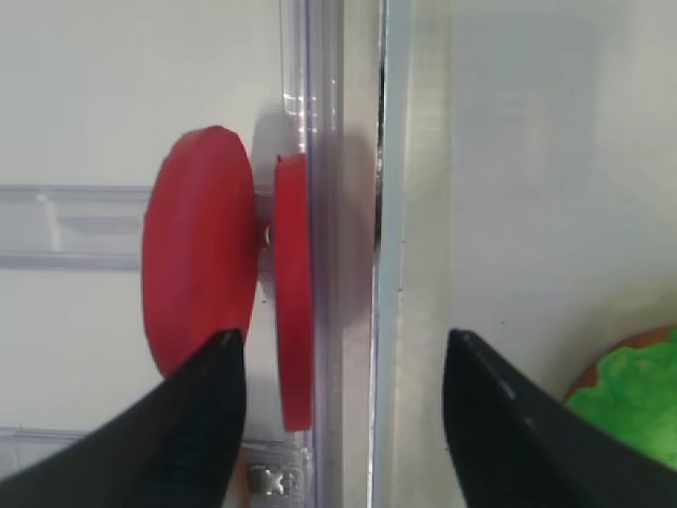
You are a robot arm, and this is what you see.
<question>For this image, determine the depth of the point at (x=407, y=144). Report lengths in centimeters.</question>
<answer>About 19 centimeters.</answer>
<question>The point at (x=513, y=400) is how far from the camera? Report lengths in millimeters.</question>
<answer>Around 85 millimeters.</answer>
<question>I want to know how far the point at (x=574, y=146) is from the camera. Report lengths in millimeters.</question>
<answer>I'd estimate 187 millimeters.</answer>
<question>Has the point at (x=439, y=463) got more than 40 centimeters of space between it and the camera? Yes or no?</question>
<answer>No</answer>
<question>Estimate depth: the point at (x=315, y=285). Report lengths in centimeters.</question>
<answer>About 21 centimeters from the camera.</answer>
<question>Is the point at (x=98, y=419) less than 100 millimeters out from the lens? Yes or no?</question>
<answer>No</answer>
